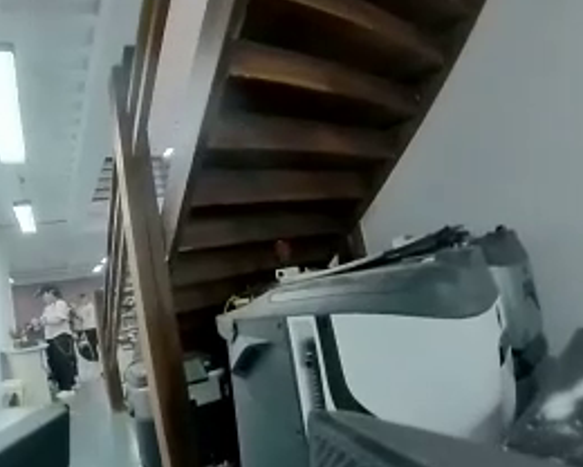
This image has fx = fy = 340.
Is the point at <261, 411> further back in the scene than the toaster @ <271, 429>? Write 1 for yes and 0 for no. toaster not visible
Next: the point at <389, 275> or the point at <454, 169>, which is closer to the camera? point at <389, 275>
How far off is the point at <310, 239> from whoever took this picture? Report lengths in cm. 217.3
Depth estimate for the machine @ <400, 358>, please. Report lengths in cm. 62.4
